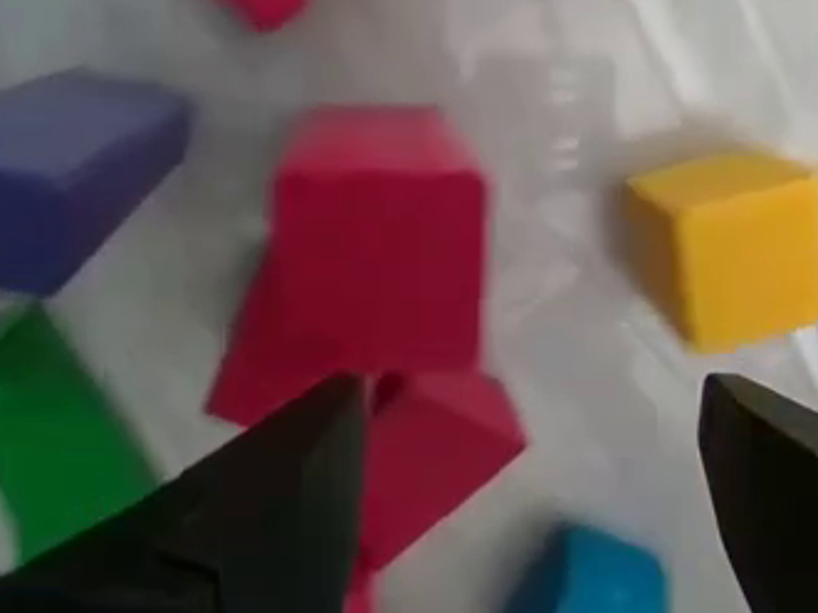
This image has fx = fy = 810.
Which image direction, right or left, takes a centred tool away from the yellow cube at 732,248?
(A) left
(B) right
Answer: A
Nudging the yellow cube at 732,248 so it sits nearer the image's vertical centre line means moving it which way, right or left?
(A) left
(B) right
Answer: A
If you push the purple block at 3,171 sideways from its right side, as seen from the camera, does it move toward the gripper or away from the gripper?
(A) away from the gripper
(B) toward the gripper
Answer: A
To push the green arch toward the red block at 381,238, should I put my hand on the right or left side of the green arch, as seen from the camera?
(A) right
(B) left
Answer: B
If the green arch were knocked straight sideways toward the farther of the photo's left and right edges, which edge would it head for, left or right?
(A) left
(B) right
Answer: B
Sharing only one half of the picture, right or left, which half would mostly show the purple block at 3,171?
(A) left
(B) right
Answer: A
